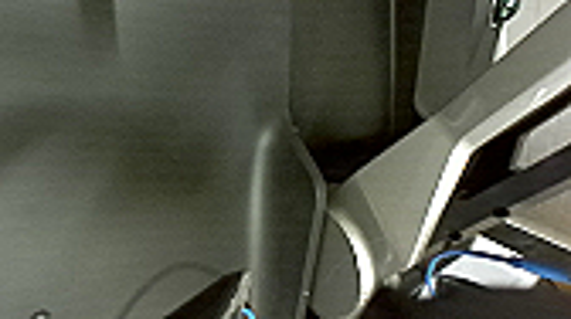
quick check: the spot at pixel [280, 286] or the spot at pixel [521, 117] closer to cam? The spot at pixel [521, 117]
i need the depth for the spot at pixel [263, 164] Roughly 23.9 centimeters
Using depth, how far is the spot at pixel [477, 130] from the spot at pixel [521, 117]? Roughly 2.2 centimeters
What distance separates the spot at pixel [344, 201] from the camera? Roughly 23.6 centimeters
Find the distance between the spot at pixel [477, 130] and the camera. Roughly 17.8 centimeters
